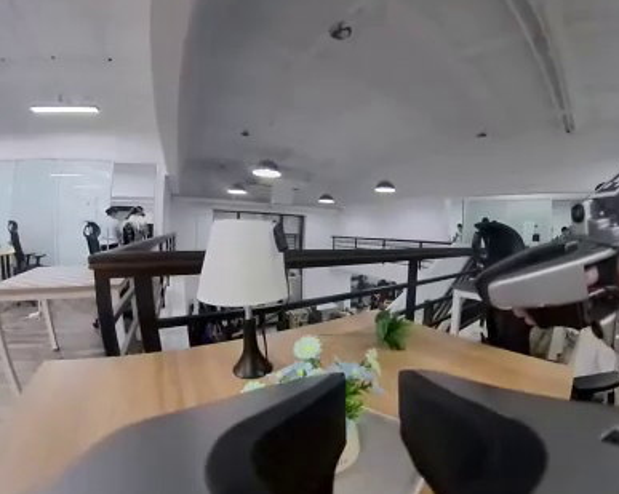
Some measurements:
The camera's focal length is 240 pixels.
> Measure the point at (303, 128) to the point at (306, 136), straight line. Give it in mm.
333 millimeters
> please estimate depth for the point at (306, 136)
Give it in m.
4.848 meters
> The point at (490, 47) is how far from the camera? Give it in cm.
182.2 centimeters
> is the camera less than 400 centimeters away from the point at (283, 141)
No
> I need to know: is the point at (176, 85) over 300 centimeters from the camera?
No
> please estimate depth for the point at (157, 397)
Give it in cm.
42.6 centimeters
